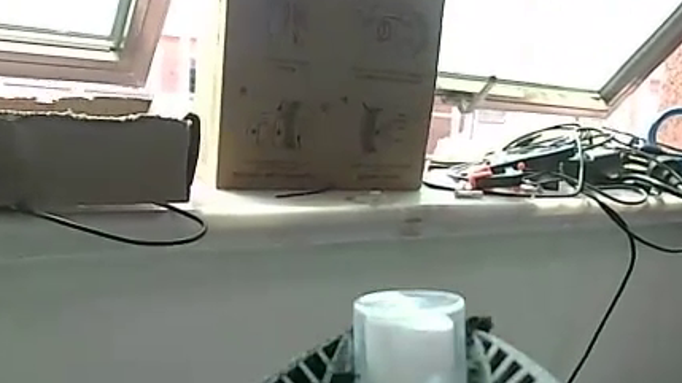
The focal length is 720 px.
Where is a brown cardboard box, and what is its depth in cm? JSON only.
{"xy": [317, 64], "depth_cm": 53.2}
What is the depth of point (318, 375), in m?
0.128
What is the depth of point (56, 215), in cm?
39.0
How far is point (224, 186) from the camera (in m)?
0.520
